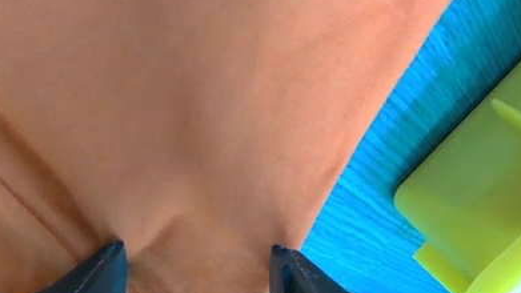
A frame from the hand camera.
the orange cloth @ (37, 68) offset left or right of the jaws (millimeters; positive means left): 32
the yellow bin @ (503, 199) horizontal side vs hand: right
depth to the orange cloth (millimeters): 107
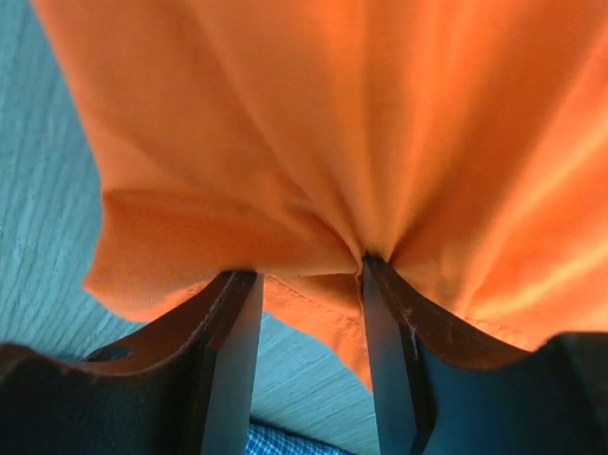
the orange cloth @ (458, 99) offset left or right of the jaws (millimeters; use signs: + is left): -35
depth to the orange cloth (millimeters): 108
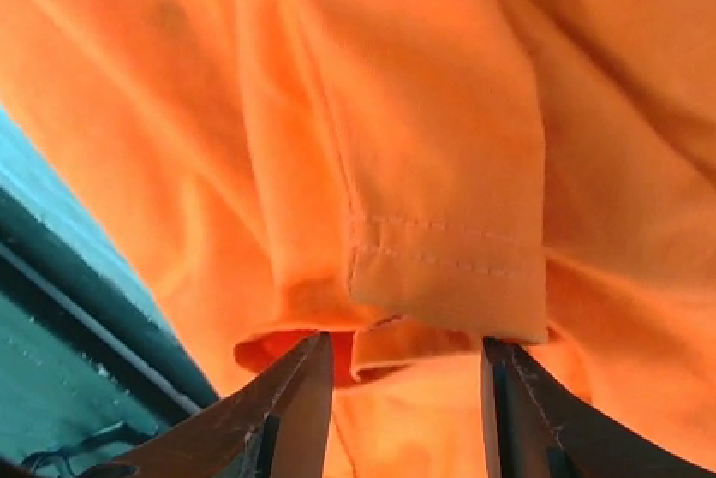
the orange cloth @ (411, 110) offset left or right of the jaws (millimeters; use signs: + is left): -1
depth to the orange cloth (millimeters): 127
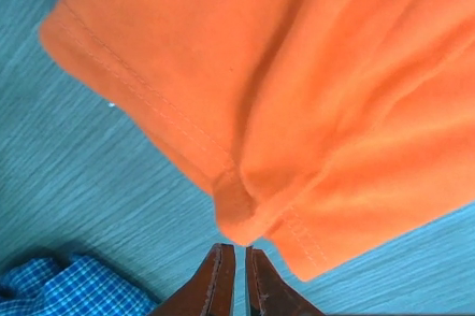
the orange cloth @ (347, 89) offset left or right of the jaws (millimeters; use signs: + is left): -43
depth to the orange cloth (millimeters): 164
